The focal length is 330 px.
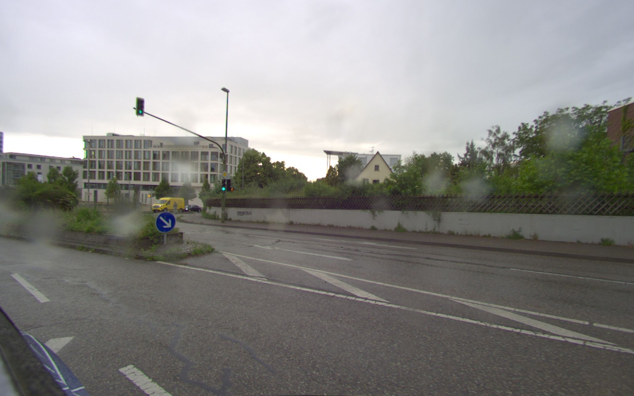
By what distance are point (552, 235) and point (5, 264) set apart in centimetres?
1636

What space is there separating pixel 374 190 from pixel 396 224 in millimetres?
2116

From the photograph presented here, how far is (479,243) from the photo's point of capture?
1146 centimetres

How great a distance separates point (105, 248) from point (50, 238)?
4.38 meters

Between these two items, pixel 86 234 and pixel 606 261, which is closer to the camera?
pixel 606 261

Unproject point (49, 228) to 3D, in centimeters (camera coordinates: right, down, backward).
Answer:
(-1026, 121, -1285)

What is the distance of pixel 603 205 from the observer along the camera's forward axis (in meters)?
10.7

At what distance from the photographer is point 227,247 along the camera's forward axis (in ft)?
34.8

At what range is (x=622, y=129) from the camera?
27.4m

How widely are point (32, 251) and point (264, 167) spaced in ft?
157

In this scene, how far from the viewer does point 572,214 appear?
11.5m

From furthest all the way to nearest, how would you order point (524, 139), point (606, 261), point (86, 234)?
point (524, 139) > point (86, 234) > point (606, 261)

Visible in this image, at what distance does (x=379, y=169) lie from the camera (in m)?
56.7

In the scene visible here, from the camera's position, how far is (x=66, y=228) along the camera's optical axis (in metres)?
11.9

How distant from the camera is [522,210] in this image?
40.1ft

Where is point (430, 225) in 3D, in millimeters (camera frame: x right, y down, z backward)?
(5232, 1238, -14513)

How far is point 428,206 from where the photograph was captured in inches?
577

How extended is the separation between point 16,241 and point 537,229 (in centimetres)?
1992

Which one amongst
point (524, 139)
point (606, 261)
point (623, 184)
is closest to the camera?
point (606, 261)

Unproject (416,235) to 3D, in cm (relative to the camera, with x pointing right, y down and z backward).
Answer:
(455, 165, -1436)

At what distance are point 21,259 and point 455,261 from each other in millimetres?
14529

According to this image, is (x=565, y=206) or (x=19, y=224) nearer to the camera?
(x=565, y=206)

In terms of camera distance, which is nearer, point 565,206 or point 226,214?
point 565,206
